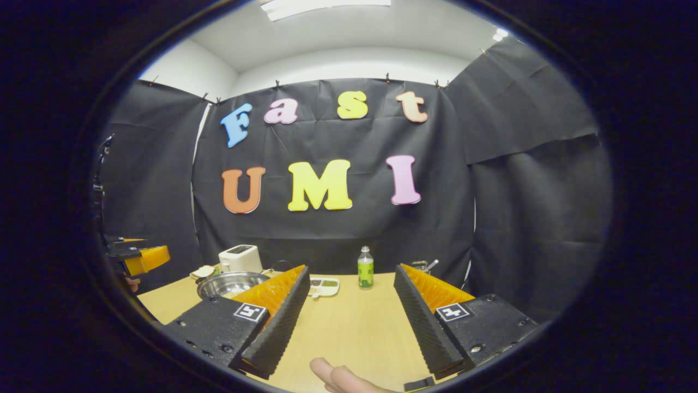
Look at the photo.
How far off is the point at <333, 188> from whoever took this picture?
roughly 94.0 centimeters
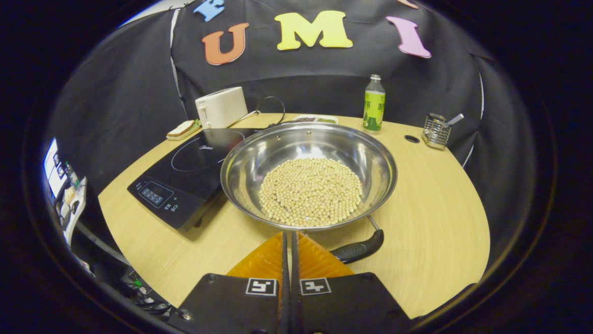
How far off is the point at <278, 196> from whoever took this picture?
roughly 26.7 centimeters
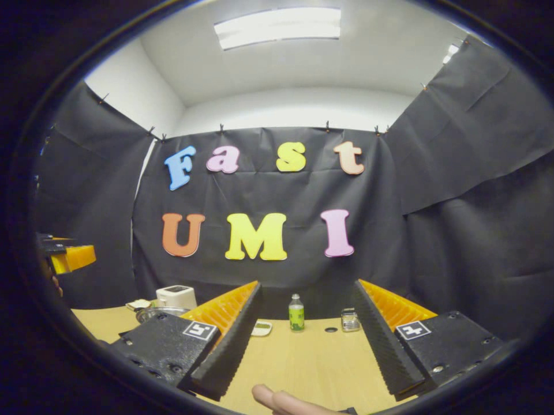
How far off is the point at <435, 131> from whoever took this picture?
roughly 61.3 centimeters
